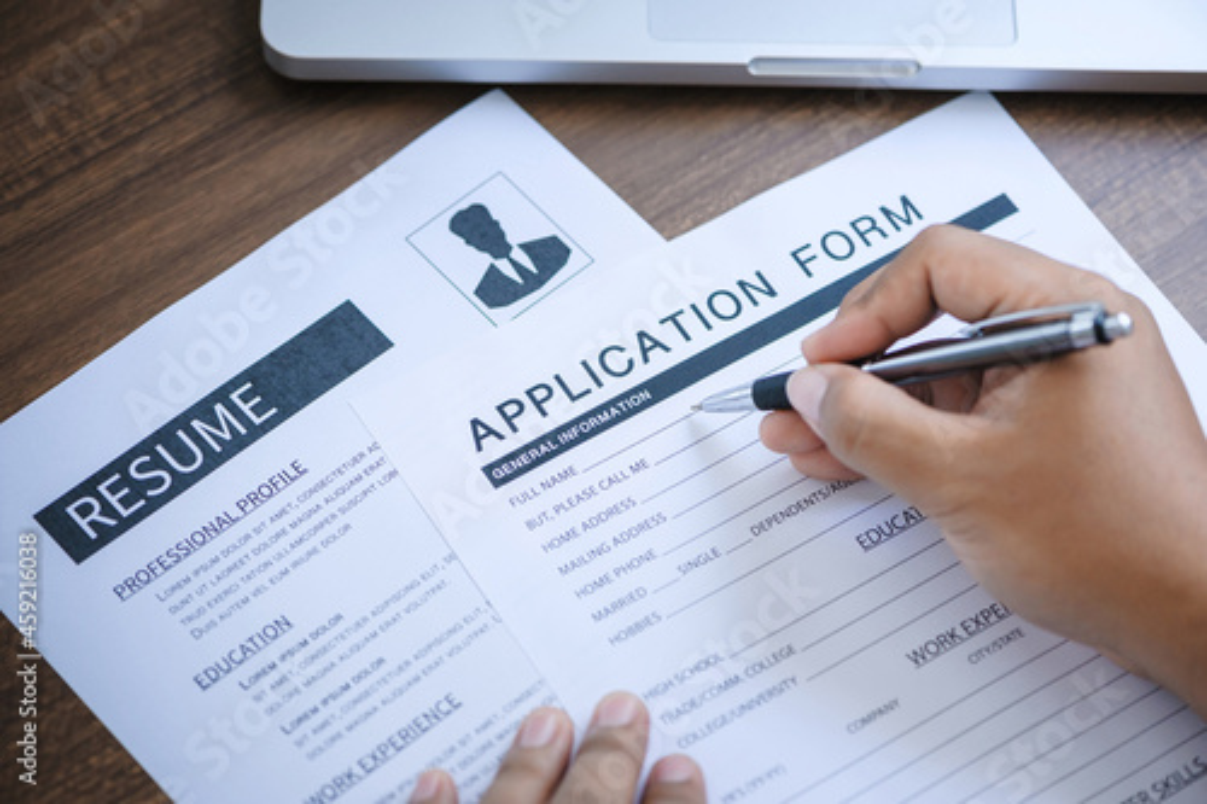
**Question:** Is the surface at (1155, 561) nearer to the camera than the surface at (249, 131), or the other way round? Answer in a sentence.
**Answer:** Between the surface at (249, 131) and the surface at (1155, 561), the one that comes first in depth is the surface at (1155, 561).

**Question:** How far away from the viewer does the silver pen at (954, 351) sit? Round it. Answer in a sentence.
**Answer:** The camera depth at the silver pen at (954, 351) is 51 cm.

**Question:** Find out if the pen clip is farther than 100 cm from the camera
**Answer:** No.

**Question:** Give the depth of the surface at (1041, 510) relative to the camera. Round it. Answer in a sentence.
**Answer:** The camera sees the surface at (1041, 510) at a depth of 51 cm.

**Question:** If I'm looking through this camera, how far away is the surface at (537, 331)? Round it. Answer in a sentence.
**Answer:** The distance between the camera and the surface at (537, 331) comes out to 58 cm.

